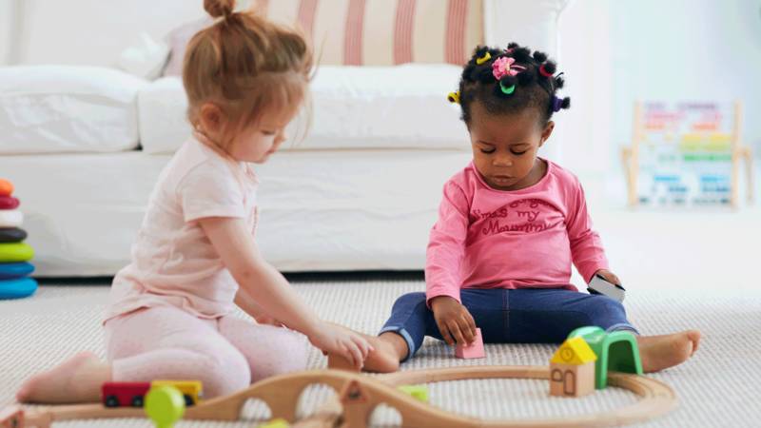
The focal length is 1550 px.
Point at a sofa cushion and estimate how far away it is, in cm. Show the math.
Location: (338, 109)
Edge pixels: (141, 118), (458, 107)
Apparent size = √((458 − 141)² + (118 − 107)²) = 317 px
Actual size ≈ 63.7 cm
Distance = focal length × actual size ÷ apparent size = 1550 × 63.7 ÷ 317 = 311.5 cm
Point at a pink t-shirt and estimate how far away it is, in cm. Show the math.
Location: (182, 236)
Edge pixels: (157, 304), (220, 154)
Apparent size = √((220 − 157)² + (304 − 154)²) = 163 px
Actual size ≈ 22.6 cm
Distance = focal length × actual size ÷ apparent size = 1550 × 22.6 ÷ 163 = 214.9 cm
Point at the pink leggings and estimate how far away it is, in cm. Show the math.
Location: (199, 350)
Edge pixels: (106, 344), (305, 356)
Apparent size = √((305 − 106)² + (356 − 344)²) = 199 px
Actual size ≈ 26.9 cm
Distance = focal length × actual size ÷ apparent size = 1550 × 26.9 ÷ 199 = 209.5 cm
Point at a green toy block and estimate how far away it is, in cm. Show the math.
Location: (611, 352)
Edge pixels: (576, 328), (640, 374)
Apparent size = √((640 − 576)² + (374 − 328)²) = 79 px
Actual size ≈ 10.9 cm
Distance = focal length × actual size ÷ apparent size = 1550 × 10.9 ÷ 79 = 213.9 cm
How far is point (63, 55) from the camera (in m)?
3.847
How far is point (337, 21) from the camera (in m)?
3.602
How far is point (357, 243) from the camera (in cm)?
316.0
